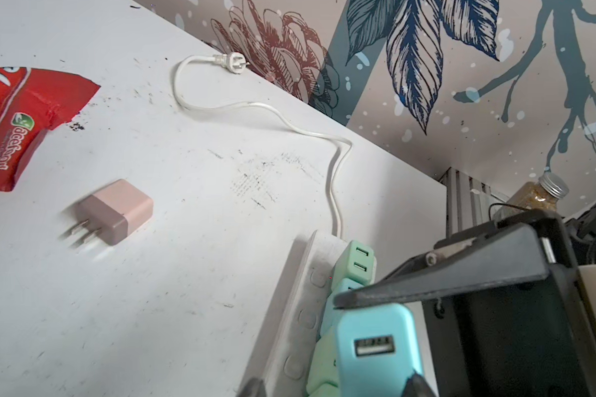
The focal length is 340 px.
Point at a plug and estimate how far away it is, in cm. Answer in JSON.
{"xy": [117, 208], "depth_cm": 29.6}
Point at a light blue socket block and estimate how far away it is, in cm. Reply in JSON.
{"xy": [377, 348], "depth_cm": 10.3}
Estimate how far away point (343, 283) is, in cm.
28.5
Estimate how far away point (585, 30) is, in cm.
47.7
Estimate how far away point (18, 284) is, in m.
0.26
